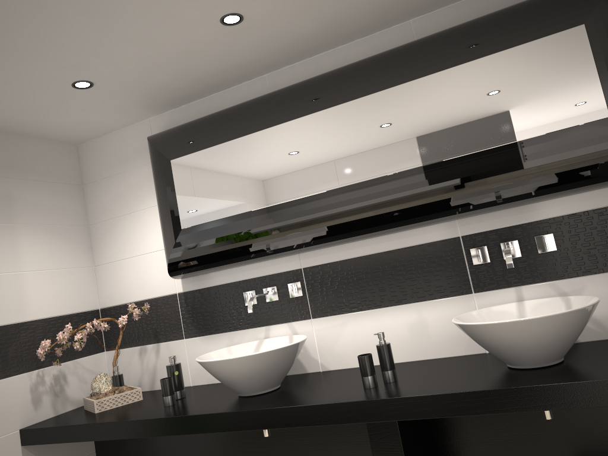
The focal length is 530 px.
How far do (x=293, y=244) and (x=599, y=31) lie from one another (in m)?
1.64

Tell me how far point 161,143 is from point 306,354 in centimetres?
144

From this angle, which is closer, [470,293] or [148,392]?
[470,293]

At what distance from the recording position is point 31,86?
2619 millimetres

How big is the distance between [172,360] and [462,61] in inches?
82.2

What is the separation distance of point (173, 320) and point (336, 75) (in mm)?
1762

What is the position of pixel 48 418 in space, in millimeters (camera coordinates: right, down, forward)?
(-1439, 1168, 2962)

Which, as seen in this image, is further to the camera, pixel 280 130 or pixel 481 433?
pixel 280 130

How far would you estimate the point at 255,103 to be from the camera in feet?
9.15

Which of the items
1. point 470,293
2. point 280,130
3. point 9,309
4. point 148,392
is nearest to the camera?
point 470,293

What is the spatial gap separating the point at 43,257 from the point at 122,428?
4.01 feet

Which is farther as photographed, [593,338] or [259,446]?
[259,446]

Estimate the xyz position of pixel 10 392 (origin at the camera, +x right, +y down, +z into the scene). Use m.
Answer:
(-1.56, 0.97, 2.80)

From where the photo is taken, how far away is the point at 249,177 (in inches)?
107

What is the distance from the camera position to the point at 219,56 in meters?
2.68

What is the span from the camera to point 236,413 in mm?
2251

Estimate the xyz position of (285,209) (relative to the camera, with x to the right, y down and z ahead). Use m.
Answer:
(-0.09, -0.01, 2.64)

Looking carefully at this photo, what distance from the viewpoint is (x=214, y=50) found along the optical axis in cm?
260

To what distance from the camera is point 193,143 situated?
290 cm

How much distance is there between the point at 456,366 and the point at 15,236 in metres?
2.50

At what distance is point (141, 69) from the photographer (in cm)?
266

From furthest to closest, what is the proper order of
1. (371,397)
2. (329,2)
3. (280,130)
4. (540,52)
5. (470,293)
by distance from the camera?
(280,130) → (470,293) → (329,2) → (540,52) → (371,397)

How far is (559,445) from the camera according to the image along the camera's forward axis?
2159mm
